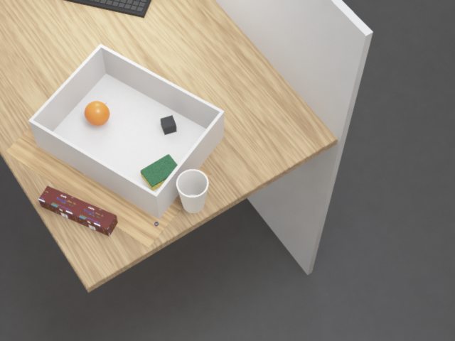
Operator: What distance separates the block at (x=168, y=125) from the camera? Use a full sentence.
Robot: In this image, the depth of the block at (x=168, y=125) is roughly 2.18 metres.
Operator: Which has the larger depth value, the cup at (x=193, y=187) or pixel (x=204, y=309)? Use a full sentence.
Robot: Of the cup at (x=193, y=187) and pixel (x=204, y=309), the more distant from the viewpoint is pixel (x=204, y=309).
Operator: Please tell me the depth of the sponge at (x=158, y=172) as seen from the camera. Use a full sentence.
Robot: The camera sees the sponge at (x=158, y=172) at a depth of 2.11 metres.
